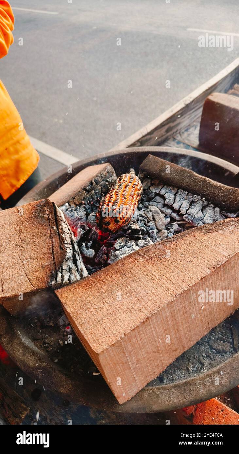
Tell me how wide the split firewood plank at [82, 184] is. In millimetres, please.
82 mm
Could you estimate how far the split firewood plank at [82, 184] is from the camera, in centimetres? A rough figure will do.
89 cm
